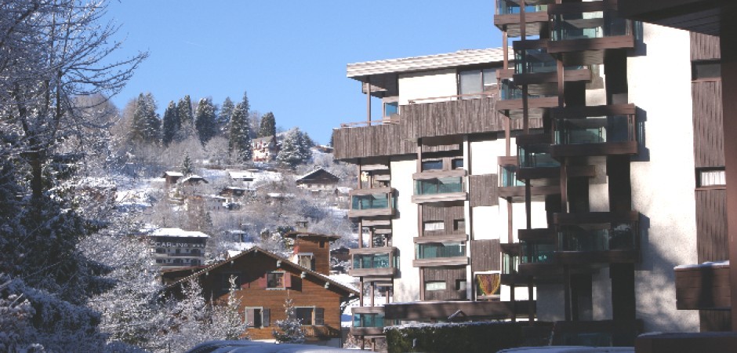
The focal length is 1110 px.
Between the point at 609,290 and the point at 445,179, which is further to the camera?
the point at 445,179

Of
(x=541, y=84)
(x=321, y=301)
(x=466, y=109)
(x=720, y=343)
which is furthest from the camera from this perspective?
(x=321, y=301)

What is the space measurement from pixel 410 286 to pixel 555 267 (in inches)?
943

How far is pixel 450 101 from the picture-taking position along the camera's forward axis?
5719 cm

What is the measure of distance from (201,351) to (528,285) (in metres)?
19.1

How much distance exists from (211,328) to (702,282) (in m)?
48.4

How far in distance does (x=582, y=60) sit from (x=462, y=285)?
2340cm

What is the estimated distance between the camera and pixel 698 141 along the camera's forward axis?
113 ft

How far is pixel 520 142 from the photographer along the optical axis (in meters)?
39.6

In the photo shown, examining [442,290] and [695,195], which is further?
[442,290]

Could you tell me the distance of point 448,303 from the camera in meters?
53.8

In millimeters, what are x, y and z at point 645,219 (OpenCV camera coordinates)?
(8723, 1345, 34812)

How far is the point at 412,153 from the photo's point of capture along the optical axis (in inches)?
2418

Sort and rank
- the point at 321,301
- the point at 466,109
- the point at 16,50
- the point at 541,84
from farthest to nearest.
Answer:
1. the point at 321,301
2. the point at 466,109
3. the point at 541,84
4. the point at 16,50

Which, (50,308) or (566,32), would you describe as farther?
(566,32)

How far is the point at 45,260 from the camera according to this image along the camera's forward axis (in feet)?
65.7

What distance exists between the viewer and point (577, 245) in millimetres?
34125

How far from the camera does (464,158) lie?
190 feet

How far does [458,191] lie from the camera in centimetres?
5691

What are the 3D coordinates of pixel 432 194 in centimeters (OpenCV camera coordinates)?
(330, 95, 5719)

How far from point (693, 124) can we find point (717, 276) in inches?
771

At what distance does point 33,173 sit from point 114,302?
1933 cm

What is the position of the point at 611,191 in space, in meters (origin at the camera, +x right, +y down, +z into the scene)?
(7.82, 0.49, 35.53)
